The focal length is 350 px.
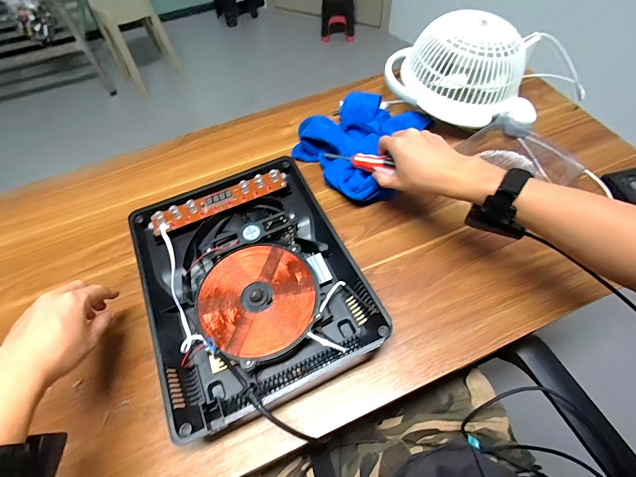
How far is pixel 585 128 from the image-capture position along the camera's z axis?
0.66 meters

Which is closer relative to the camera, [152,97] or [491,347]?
[491,347]

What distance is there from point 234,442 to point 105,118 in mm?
2287

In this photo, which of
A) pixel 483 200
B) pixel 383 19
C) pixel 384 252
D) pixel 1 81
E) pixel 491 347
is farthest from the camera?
pixel 383 19

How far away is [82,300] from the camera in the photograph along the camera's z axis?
0.38 meters

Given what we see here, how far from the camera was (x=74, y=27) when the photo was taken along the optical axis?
1.82m

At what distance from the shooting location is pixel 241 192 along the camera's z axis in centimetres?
54.5

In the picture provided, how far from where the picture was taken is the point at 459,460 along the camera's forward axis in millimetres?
500

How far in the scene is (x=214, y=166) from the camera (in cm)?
67.1

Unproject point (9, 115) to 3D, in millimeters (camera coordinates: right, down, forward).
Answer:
(-1776, -708, 1988)

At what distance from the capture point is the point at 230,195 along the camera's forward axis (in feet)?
1.77

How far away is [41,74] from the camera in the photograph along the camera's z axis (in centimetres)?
193.6

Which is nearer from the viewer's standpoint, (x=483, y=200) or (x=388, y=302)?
(x=483, y=200)

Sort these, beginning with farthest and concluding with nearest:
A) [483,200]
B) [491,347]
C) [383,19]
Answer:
[383,19]
[491,347]
[483,200]

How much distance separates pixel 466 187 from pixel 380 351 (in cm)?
23.6

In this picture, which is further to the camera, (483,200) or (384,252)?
(384,252)

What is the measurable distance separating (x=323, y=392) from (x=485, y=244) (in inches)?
12.86

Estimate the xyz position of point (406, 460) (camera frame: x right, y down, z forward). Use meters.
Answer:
(0.129, 0.326, 0.506)

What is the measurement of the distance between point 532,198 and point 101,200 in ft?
2.26

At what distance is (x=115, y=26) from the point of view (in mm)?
1738

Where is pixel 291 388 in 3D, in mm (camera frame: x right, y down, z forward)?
(-29, 167, 384)

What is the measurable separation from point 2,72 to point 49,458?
8.010ft

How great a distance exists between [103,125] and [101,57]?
382 millimetres
